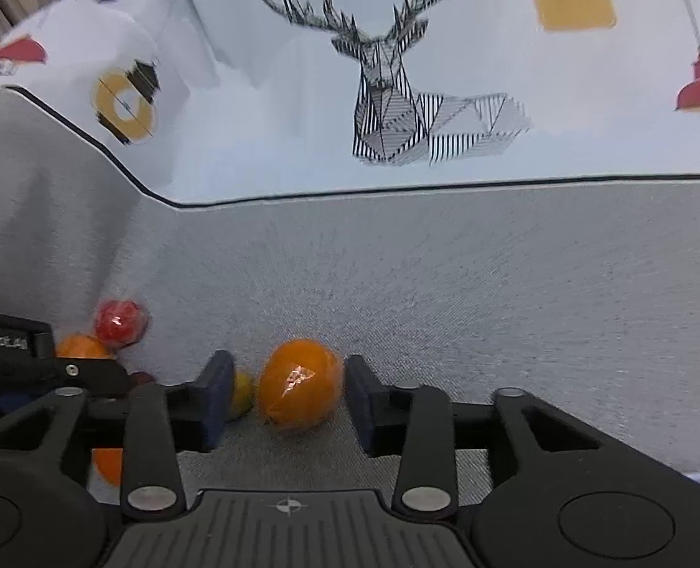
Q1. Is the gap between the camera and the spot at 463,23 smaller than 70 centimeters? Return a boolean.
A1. True

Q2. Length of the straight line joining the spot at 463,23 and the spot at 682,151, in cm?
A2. The actual distance between the spot at 463,23 and the spot at 682,151 is close to 18.1 centimeters.

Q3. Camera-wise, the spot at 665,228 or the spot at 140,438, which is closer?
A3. Comparing the spot at 665,228 and the spot at 140,438, the smaller distance from the camera belongs to the spot at 140,438.

